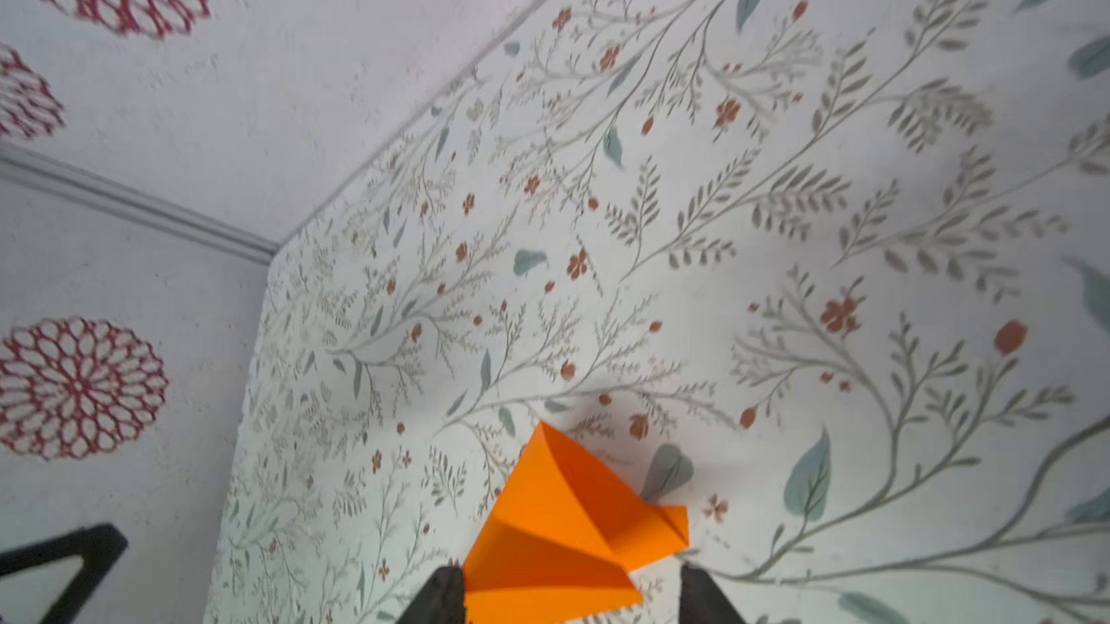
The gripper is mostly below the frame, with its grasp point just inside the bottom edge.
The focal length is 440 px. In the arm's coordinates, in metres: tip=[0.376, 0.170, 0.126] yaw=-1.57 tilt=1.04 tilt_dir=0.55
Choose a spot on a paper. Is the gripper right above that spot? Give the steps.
Paper: pixel (572, 531)
Spot straight below the gripper: (756, 560)
Offset right in the picture ≈ -0.051 m
Offset up in the picture ≈ 0.011 m
Picture right, in the arm's axes = (cos(yaw), sin(yaw)) = (cos(-1.57), sin(-1.57)) = (0.001, -1.000)
Picture up, in the arm's axes = (-sin(yaw), cos(yaw)) = (1.000, 0.001)
Move = offset right * picture right + offset up * picture up = -0.051 * (0.001, -1.000) + 0.011 * (1.000, 0.001) = (0.011, 0.051) m
Goal = tip + move = (0.376, 0.170) + (0.011, 0.051) = (0.387, 0.221) m
Length of the move = sqrt(0.011^2 + 0.051^2) = 0.052 m
Lined up (within 0.02 m)? 0.052 >= 0.02, so no
